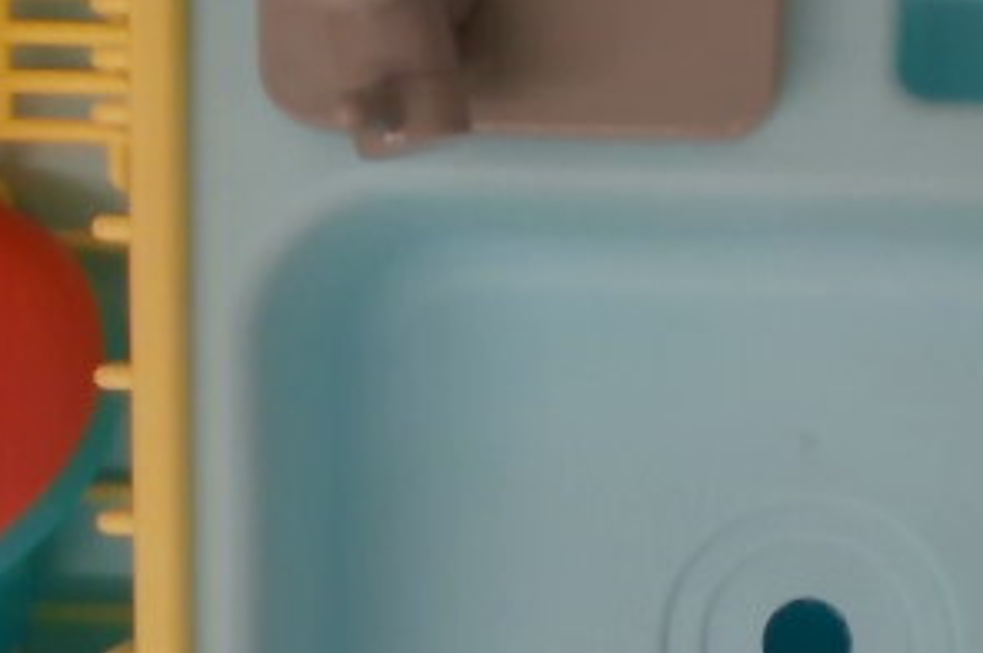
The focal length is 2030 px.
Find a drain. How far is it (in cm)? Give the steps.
Pixel: (808, 624)
Endpoints: (668, 643), (954, 643)
Apparent span = 954 − 668 = 286 px
Real span ≈ 5.8 cm
Depth = focal length × real span ÷ apparent span = 2030 × 5.8 ÷ 286 = 41.2 cm
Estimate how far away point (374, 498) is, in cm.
41.3
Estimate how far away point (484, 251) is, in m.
0.403
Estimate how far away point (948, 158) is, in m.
0.336
